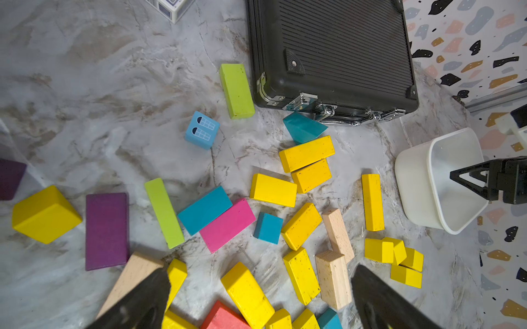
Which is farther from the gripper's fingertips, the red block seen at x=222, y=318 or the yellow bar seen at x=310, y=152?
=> the yellow bar
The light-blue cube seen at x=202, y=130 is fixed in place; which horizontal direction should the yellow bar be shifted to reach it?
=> left
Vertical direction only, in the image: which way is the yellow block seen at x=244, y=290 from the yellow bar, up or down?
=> down
